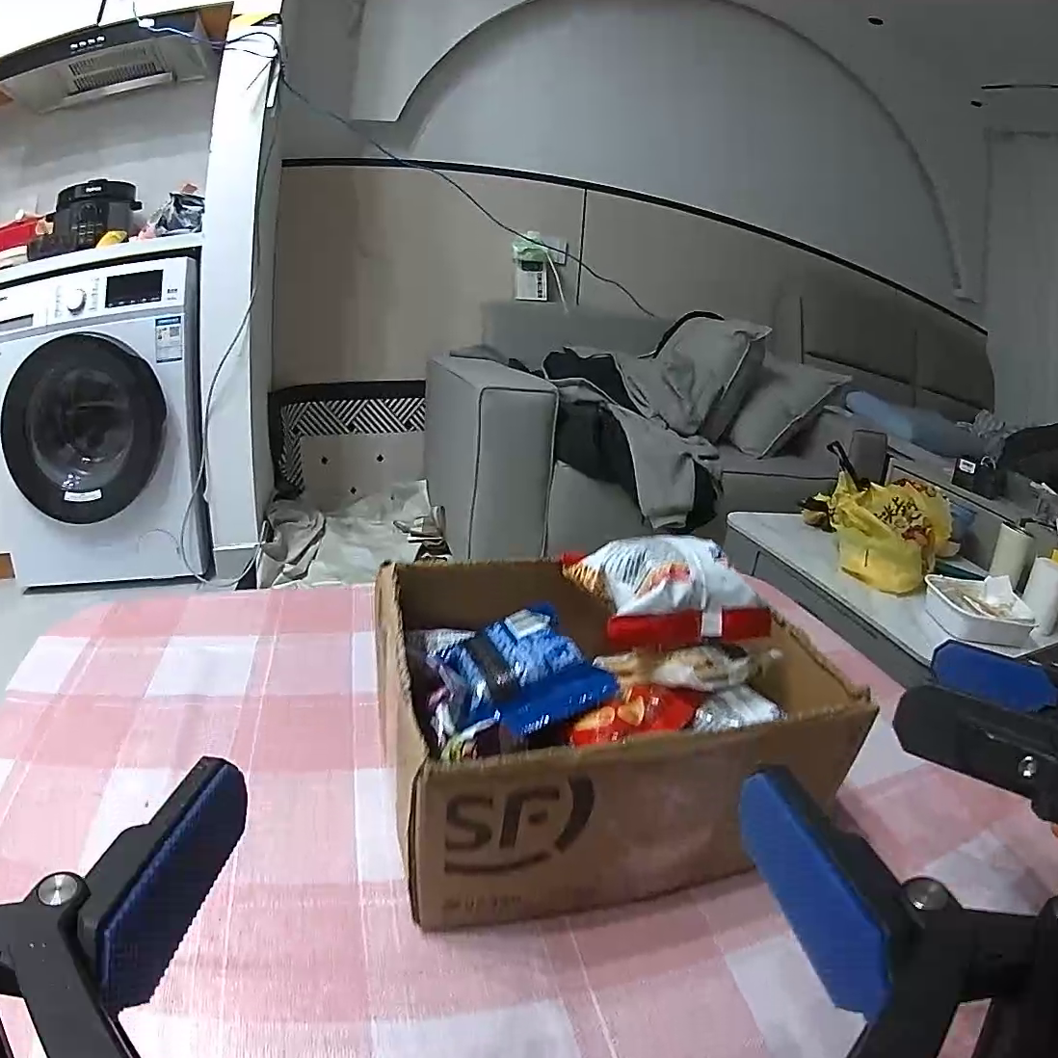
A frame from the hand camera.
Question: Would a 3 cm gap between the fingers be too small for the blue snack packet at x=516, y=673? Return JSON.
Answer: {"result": true}

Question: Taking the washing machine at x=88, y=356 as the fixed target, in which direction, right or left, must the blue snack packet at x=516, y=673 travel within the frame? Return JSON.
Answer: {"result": "left"}

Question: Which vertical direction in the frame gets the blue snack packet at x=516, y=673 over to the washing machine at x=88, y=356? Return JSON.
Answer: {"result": "up"}

